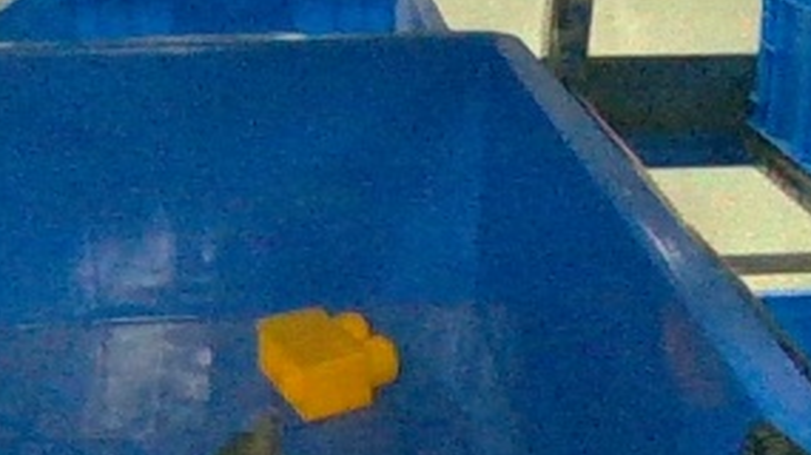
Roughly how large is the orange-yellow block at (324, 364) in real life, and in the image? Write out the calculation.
Real size ≈ 7.6 cm
Endpoints: (257, 364), (399, 364)
Size in pixels = 399 − 257 = 142 px
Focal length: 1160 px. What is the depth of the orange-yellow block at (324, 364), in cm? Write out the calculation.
Distance = focal length × real size / size in pixels = 1160 × 7.6 / 142 = 62.1 cm
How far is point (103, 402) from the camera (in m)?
0.60
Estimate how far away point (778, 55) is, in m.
1.03
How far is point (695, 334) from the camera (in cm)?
33.4
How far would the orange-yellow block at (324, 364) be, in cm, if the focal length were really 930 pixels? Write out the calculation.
Distance = focal length × real size / size in pixels = 930 × 7.6 / 142 = 49.8 cm
